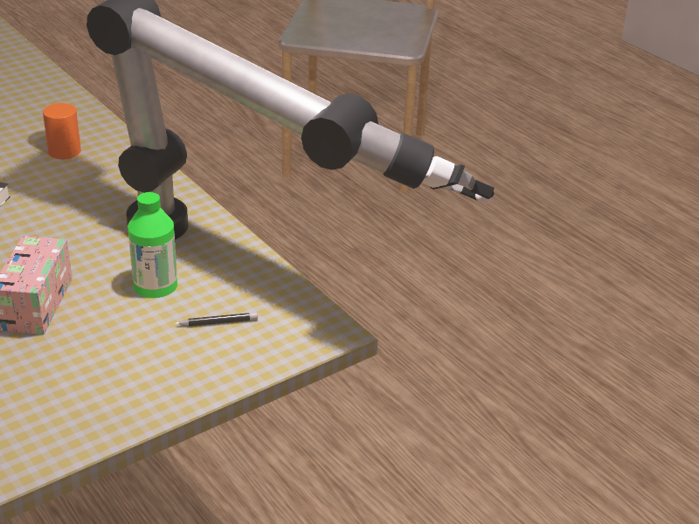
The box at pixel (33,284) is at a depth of one hundred forty-nine centimetres.
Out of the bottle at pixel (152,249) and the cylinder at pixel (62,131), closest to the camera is the bottle.
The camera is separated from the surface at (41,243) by one hundred fifty-seven centimetres.
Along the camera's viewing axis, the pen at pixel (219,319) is one hundred fifty-four centimetres out.
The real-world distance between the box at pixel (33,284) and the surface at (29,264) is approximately five centimetres.
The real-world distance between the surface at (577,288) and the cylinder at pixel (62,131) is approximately one hundred seventy-three centimetres.
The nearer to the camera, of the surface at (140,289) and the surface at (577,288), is the surface at (140,289).
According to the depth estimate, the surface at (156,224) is one hundred fifty-three centimetres from the camera.
